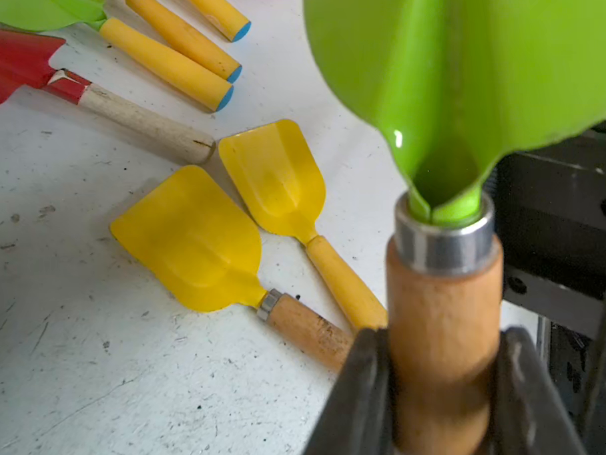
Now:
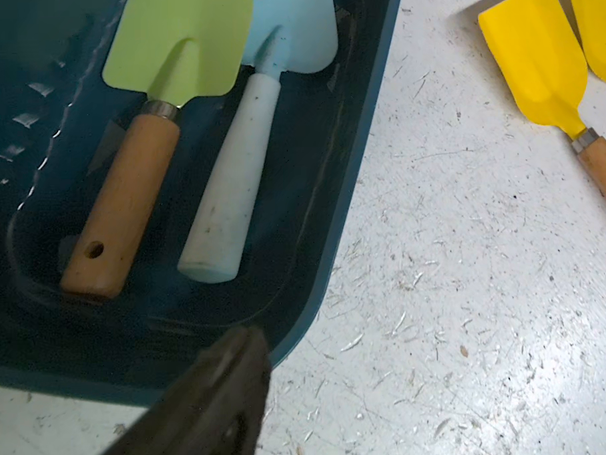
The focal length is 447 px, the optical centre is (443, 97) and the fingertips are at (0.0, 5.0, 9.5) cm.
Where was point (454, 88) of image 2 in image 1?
[94, 315]
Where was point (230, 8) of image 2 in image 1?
out of view
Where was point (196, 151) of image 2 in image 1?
out of view
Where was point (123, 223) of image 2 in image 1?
out of view
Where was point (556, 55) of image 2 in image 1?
[221, 229]
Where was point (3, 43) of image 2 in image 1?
out of view
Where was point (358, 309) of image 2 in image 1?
out of view
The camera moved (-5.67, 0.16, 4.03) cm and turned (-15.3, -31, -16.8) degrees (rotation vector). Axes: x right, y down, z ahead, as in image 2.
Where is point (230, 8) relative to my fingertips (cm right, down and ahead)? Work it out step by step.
In image 1: out of view, so can't triangulate
Depth ≈ 26.3 cm
Right of the camera ≈ -12.5 cm
Down from the camera ≈ -4.9 cm
Offset = (right, down, depth) - fingertips = (-12.5, -4.9, 26.3) - (0.0, 5.0, 9.5) = (-12.5, -9.9, 16.8) cm
Between the fingers? no
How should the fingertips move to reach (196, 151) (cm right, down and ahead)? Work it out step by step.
In image 1: out of view, so can't triangulate
Depth ≈ 24.8 cm
Right of the camera ≈ -13.7 cm
Down from the camera ≈ 2.8 cm
Offset = (right, down, depth) - fingertips = (-13.7, 2.8, 24.8) - (0.0, 5.0, 9.5) = (-13.7, -2.2, 15.3) cm
Between the fingers? no
